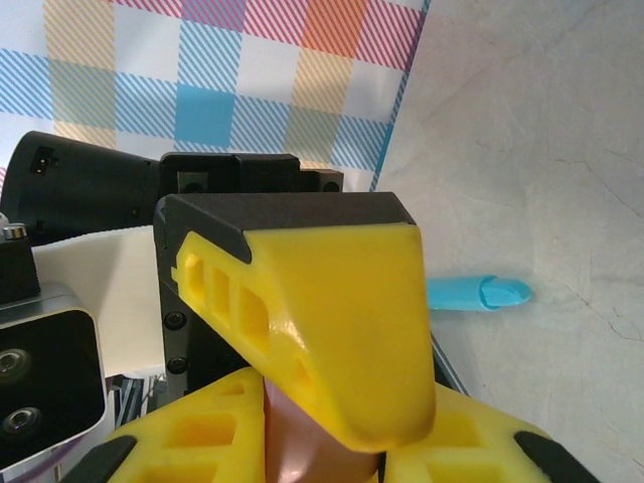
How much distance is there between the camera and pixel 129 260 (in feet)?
0.418

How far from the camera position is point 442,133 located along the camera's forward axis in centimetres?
48.6

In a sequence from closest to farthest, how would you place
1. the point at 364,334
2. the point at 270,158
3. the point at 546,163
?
the point at 364,334 → the point at 270,158 → the point at 546,163

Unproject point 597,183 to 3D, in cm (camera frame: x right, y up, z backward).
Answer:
(19.8, 4.2, -27.6)

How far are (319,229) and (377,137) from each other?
0.659 metres

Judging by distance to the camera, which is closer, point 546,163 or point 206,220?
point 206,220

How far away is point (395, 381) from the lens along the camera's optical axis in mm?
62

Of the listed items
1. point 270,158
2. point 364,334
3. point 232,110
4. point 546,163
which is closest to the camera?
point 364,334

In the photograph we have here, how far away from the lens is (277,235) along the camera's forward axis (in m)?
0.065

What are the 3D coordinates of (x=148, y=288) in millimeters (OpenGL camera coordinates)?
(-56, -15, -131)

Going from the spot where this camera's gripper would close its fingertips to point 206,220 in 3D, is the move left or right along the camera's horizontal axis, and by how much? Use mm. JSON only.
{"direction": "left", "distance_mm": 23}

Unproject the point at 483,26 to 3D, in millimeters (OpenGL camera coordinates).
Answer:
(181, 235, -425)

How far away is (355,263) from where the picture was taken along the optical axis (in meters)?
0.066

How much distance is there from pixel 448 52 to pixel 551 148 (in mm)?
236

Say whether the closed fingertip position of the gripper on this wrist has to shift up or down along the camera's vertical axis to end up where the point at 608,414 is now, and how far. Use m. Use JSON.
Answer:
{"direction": "down", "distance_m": 0.075}

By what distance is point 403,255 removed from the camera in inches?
2.74

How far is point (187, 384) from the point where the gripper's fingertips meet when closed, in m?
0.061

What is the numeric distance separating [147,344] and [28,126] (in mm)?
629

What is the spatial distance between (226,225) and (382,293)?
30 millimetres

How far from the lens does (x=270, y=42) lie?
1.939 feet

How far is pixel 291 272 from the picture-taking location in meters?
0.063

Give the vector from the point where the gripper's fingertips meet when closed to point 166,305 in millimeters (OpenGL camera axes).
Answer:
(-48, 16, -29)

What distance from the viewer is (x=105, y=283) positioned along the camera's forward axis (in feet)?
0.411

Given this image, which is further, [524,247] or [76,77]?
[76,77]

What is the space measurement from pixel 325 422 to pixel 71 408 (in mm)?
89

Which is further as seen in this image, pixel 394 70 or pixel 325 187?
pixel 394 70
